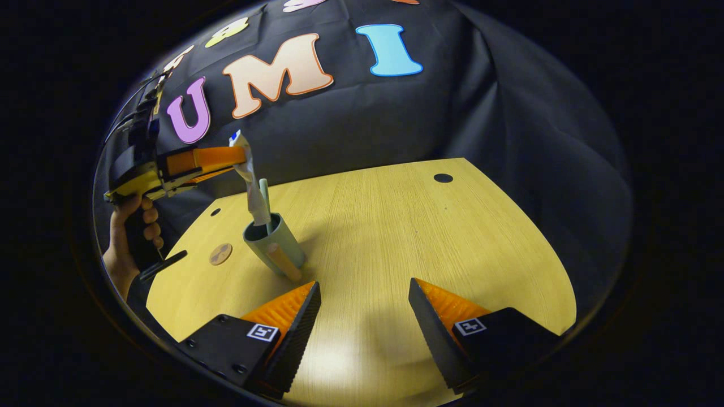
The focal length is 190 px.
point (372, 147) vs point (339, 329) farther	Point (372, 147)
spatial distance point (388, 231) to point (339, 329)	21 cm
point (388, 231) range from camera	34 cm
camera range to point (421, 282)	13 cm
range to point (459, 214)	33 cm
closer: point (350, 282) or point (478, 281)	Point (478, 281)
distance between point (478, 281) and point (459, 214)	17 cm
